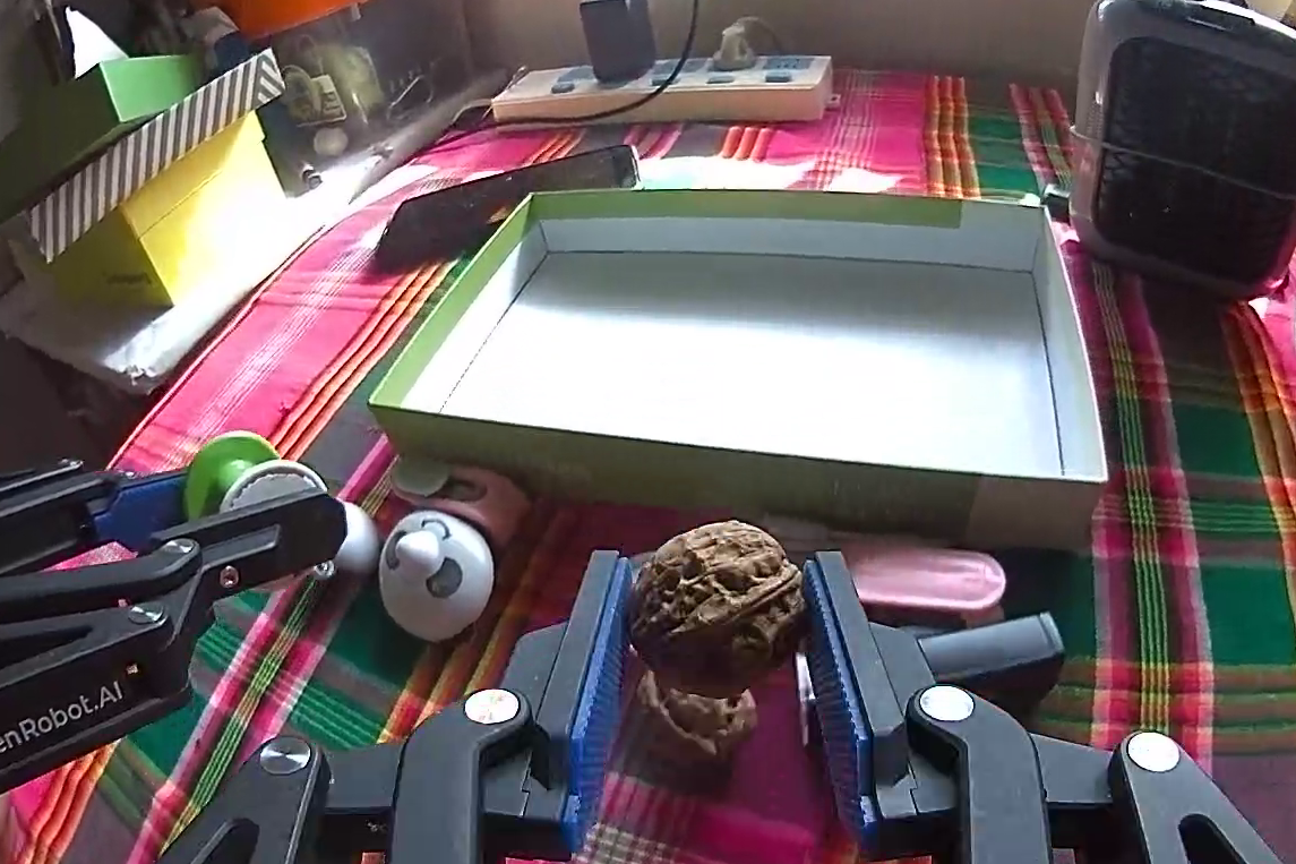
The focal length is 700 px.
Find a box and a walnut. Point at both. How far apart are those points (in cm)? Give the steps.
Box: at (842, 360), depth ≈ 26.0 cm
Walnut: at (717, 600), depth ≈ 10.4 cm
Gap across the image ≈ 6.7 cm
Depth gap = 26.0 - 10.4 = 15.6 cm
Total distance = √(gap across the image² + depth gap²) = √(6.7² + 15.6²) = 17.0 cm
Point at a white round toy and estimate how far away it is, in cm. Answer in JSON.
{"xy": [434, 559], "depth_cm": 19.2}
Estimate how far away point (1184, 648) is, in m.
0.158
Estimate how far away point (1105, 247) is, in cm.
27.6
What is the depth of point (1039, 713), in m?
0.157
